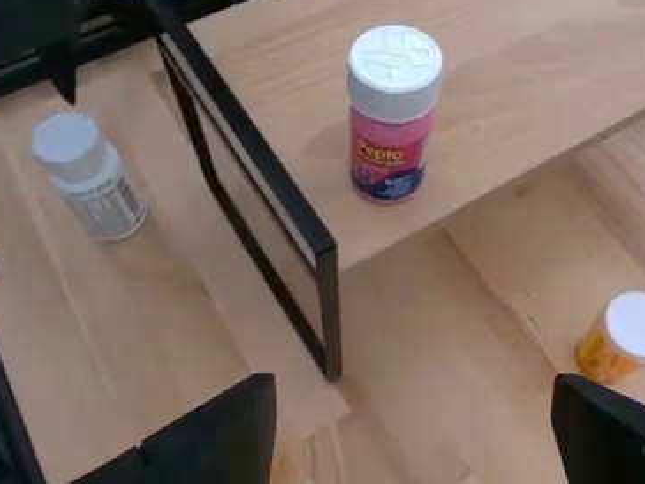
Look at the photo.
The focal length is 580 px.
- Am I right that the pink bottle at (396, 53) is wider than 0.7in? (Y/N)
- Y
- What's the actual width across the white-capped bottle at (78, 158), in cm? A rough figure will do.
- Probably around 4cm.
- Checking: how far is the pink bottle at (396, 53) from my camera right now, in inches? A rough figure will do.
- The depth is 9in.
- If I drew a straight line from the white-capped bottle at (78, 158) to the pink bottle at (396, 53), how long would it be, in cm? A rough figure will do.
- Approximately 25cm.
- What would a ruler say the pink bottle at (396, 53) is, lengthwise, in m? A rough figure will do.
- My estimate is 0.08m.
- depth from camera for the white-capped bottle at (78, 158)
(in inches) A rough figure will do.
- 15in, roughly.
